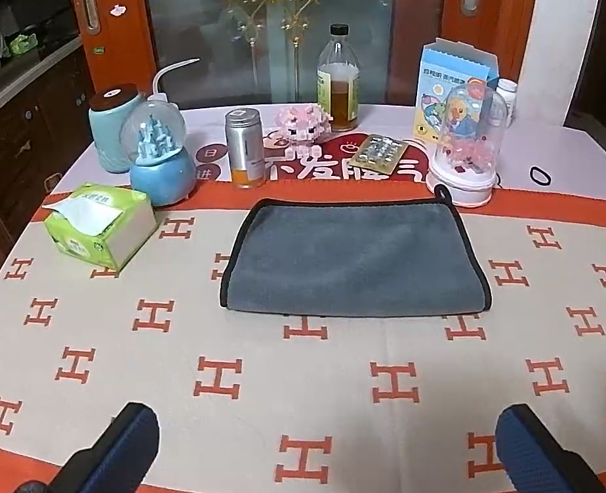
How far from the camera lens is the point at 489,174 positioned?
0.55m

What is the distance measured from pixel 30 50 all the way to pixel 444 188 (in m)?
1.86

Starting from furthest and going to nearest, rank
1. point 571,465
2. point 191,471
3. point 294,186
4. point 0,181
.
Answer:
point 0,181
point 294,186
point 191,471
point 571,465

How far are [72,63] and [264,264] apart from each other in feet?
6.25

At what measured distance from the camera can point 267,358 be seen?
39.4 centimetres

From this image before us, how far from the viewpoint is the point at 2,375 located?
37.7 centimetres

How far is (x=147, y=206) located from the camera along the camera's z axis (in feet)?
1.68

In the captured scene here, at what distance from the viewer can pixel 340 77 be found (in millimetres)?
652

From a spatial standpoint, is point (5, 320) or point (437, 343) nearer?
point (437, 343)

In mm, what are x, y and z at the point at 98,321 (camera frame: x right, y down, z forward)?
(-246, 83, 433)

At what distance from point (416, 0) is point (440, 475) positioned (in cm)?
82.8

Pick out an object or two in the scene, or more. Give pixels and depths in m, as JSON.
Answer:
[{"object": "domed ornament", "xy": [464, 144], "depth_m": 0.516}, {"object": "tissue pack", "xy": [100, 233], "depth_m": 0.452}, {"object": "grey towel", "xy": [355, 261], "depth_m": 0.466}]

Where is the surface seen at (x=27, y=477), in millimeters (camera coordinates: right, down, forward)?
(-288, 222, 290)

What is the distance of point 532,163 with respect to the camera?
663mm

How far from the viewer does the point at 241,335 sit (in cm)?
41.6

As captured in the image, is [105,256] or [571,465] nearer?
[571,465]

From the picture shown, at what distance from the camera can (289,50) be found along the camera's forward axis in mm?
807

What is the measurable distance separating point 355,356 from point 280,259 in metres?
0.15
